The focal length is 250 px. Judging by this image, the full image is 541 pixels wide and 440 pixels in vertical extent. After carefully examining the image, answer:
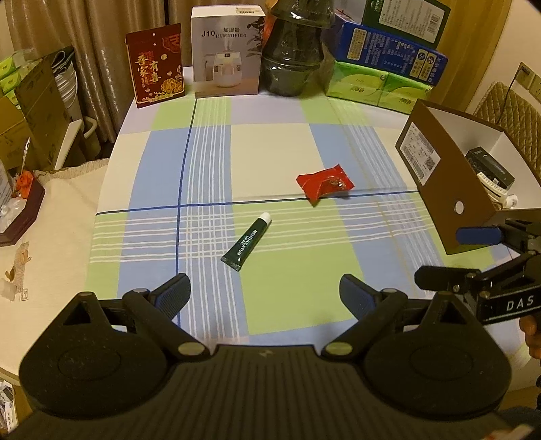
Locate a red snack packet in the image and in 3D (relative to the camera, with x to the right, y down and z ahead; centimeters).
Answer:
(325, 183), at (8.0, -4.5, 33.5)

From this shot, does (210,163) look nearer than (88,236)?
Yes

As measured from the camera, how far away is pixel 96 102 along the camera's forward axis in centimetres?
113.9

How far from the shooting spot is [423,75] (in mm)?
441

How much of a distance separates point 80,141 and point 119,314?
134.1cm

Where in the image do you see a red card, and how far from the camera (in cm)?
(156,64), 37.3 cm

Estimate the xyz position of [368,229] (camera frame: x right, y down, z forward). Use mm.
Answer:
(142, 19, 328)

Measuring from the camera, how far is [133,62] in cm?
34.7

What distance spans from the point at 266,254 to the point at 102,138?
61.51 inches

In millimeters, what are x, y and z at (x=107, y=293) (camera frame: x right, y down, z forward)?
(-185, 90, 243)

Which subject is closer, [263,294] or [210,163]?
[263,294]

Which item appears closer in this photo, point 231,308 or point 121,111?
point 231,308

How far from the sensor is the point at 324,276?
28.4cm

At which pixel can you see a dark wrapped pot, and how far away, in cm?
[294, 58], 41.1 cm

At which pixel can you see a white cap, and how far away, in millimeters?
(265,217), 310 millimeters

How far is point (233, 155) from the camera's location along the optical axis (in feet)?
1.251

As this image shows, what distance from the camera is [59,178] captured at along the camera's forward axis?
65.4cm

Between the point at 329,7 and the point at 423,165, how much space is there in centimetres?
32.9

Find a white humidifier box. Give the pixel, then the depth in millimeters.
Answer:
(227,51), 392 millimeters

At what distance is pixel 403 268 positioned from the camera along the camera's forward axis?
0.297 metres

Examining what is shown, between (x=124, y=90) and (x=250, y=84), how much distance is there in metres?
1.220

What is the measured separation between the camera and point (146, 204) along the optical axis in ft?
1.039
